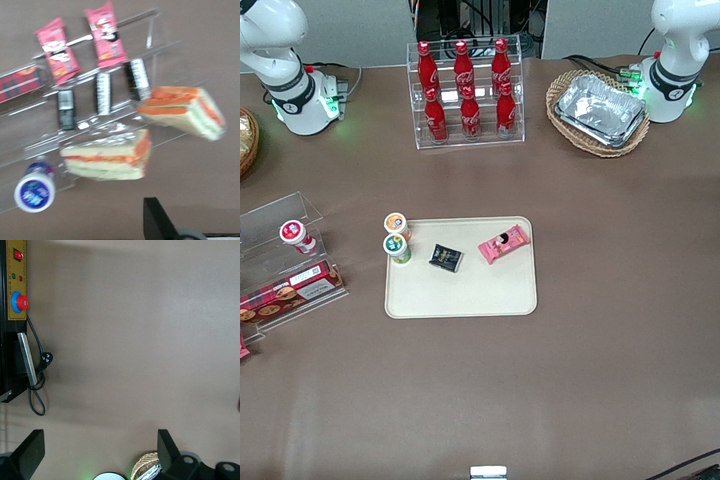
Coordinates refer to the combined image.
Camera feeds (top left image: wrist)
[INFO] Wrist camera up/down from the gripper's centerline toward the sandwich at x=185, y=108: up
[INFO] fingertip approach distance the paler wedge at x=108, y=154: 0.244 m
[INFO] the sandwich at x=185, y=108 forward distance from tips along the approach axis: 0.228 m
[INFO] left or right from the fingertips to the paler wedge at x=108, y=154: right
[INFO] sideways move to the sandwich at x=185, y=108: right: 0.150 m
